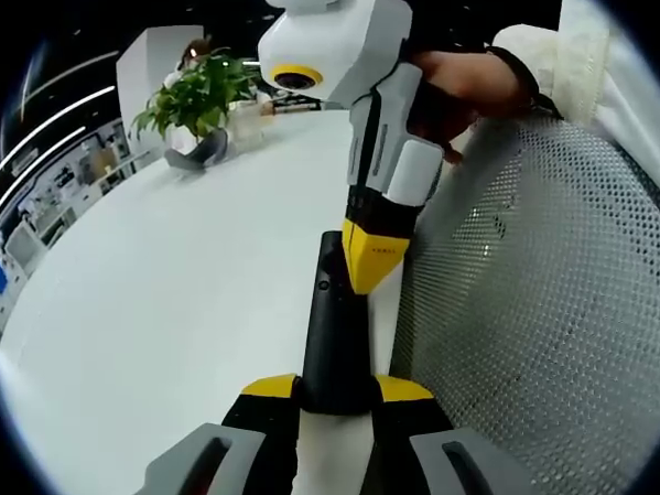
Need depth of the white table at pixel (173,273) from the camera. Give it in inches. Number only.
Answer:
8.1
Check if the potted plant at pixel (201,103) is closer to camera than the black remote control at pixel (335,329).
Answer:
no
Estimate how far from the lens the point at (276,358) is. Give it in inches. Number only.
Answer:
5.3
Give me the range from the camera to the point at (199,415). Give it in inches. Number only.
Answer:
4.0
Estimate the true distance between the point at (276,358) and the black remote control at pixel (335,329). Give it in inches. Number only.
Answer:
1.8
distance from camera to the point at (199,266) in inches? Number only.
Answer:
8.3
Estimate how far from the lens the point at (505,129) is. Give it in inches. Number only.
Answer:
4.4
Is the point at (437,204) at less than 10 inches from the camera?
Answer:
yes
